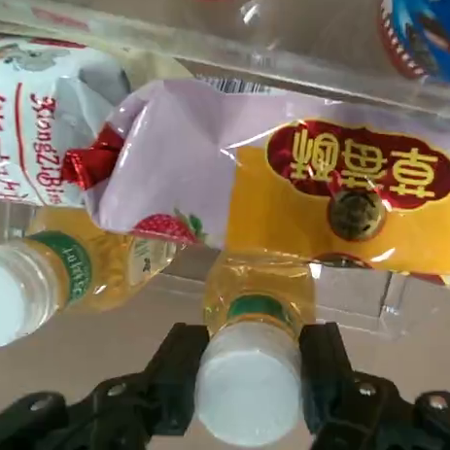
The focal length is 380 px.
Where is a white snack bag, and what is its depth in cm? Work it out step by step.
Pixel: (24, 130)
Edge pixels: (43, 204), (48, 41)
Apparent size = √((48 - 43)² + (204 - 41)²) = 163 px
Physical size ≈ 5.8 cm
Depth = focal length × physical size / apparent size = 380 × 5.8 / 163 = 13.5 cm
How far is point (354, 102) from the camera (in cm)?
13.1
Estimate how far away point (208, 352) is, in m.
0.118
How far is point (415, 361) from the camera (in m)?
0.321
